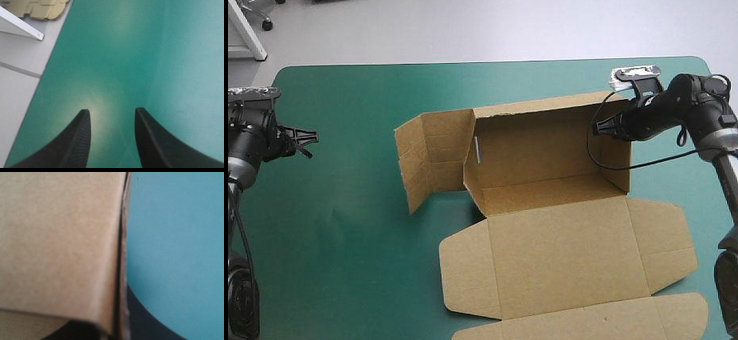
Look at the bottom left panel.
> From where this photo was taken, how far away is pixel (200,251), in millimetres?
The camera is 258 millimetres from pixel (200,251).
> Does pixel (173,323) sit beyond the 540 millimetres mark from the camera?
No.
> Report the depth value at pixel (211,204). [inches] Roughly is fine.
About 10 inches from the camera.
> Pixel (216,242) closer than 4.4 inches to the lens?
No.
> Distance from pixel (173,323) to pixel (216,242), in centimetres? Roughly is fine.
That's roughly 13 centimetres.
